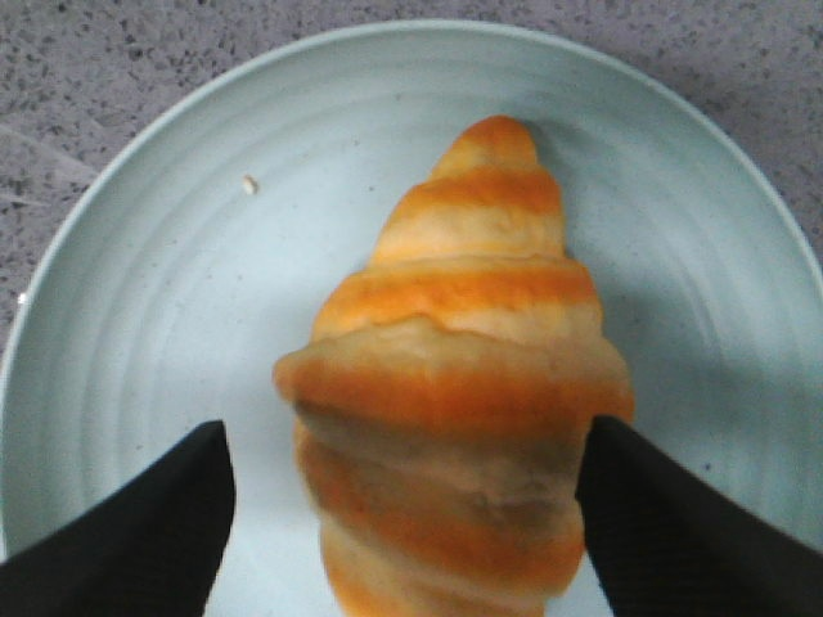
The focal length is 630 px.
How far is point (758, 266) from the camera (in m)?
0.165
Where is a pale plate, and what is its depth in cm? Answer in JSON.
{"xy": [178, 279], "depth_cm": 16.3}
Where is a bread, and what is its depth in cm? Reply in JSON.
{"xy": [453, 378], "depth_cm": 12.5}
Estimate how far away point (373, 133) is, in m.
0.168
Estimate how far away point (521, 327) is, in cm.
13.3
